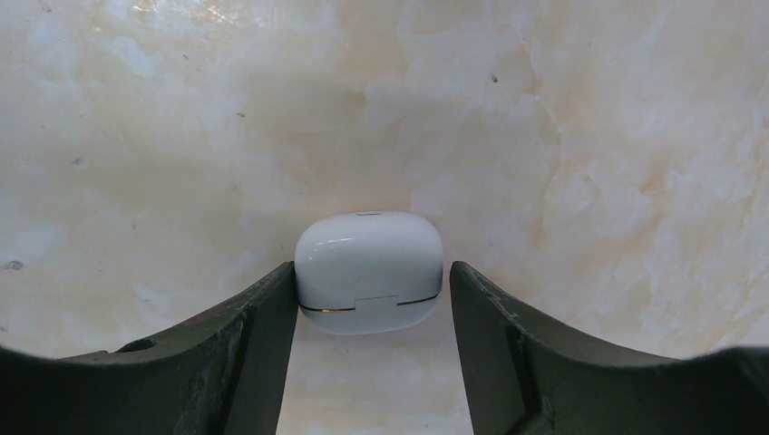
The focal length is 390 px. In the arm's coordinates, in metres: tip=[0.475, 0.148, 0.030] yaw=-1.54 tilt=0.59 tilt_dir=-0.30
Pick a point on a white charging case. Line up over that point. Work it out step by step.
White charging case: pixel (369, 253)
Where the gripper would land: (374, 274)
Gap right in the picture ≈ -0.004 m
Gap up in the picture ≈ 0.012 m
Picture right, in the arm's axes = (cos(yaw), sin(yaw)) = (cos(-1.54), sin(-1.54)) = (0.031, -1.000)
Picture up, in the arm's axes = (-sin(yaw), cos(yaw)) = (1.000, 0.031)
Move = gap right · picture right + gap up · picture up = -0.004 · (0.031, -1.000) + 0.012 · (1.000, 0.031) = (0.012, 0.004) m
Goal = tip + move = (0.475, 0.148) + (0.012, 0.004) = (0.487, 0.152) m
Distance to move = √(0.012² + 0.004²) = 0.013 m
Lined up to begin with (within 0.02 m)? 0.013 < 0.02, so yes
